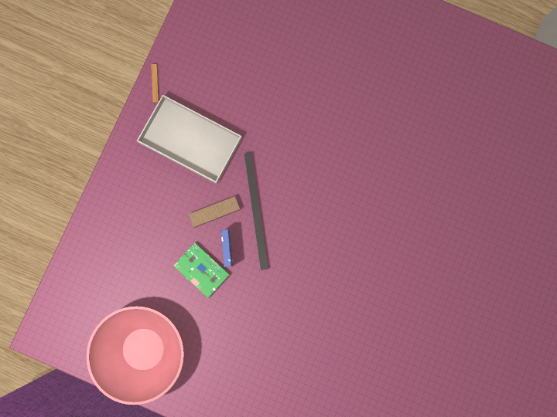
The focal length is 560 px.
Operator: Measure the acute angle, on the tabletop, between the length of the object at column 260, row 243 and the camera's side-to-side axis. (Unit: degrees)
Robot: 82
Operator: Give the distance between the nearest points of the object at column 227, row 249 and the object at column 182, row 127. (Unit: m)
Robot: 0.091
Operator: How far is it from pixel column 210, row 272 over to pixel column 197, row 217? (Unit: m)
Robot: 0.105
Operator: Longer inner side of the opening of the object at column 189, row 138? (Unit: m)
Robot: 0.164
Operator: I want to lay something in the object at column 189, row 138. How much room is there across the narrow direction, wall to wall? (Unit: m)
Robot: 0.096
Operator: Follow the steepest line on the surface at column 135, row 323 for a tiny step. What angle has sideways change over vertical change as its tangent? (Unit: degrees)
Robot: 41
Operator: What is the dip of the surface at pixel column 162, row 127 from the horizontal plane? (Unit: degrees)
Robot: 0
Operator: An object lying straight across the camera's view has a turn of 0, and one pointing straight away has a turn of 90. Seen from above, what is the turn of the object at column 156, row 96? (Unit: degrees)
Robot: 86
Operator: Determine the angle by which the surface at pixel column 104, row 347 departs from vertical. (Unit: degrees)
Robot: 36
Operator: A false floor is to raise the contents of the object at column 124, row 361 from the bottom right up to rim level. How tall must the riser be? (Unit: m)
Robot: 0.063
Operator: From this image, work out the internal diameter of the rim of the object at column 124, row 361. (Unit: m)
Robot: 0.158
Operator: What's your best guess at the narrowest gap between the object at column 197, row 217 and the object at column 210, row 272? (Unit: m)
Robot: 0.028
